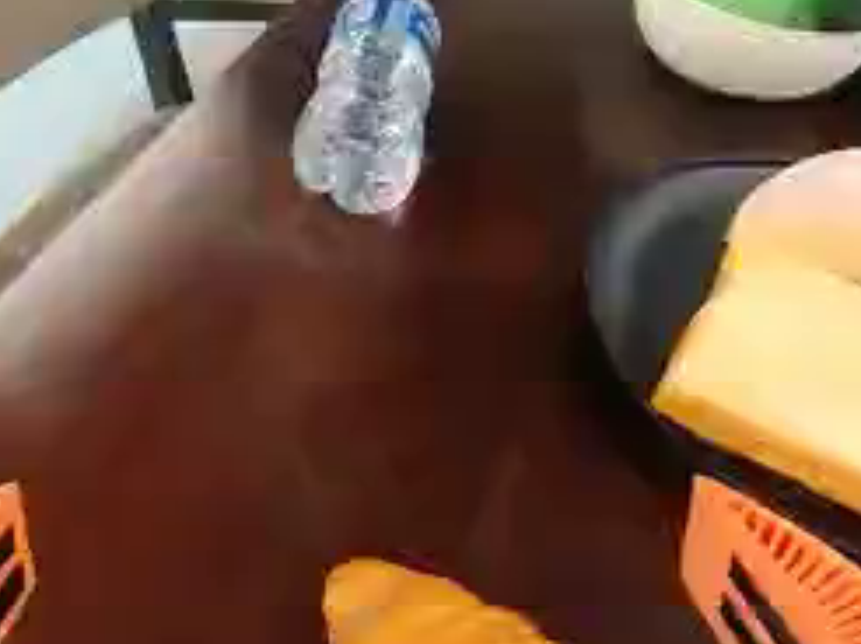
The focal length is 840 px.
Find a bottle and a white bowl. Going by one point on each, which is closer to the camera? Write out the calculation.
Bottle: at (369, 96), depth ≈ 42.6 cm
White bowl: at (736, 50), depth ≈ 50.2 cm
Comparison: 42.6 < 50.2
Closer: bottle
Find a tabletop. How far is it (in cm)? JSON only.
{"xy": [201, 481], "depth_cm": 31.2}
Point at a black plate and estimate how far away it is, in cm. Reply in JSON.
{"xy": [635, 281], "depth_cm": 39.9}
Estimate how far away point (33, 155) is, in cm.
162.1
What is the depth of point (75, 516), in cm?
29.8
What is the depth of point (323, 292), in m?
0.386
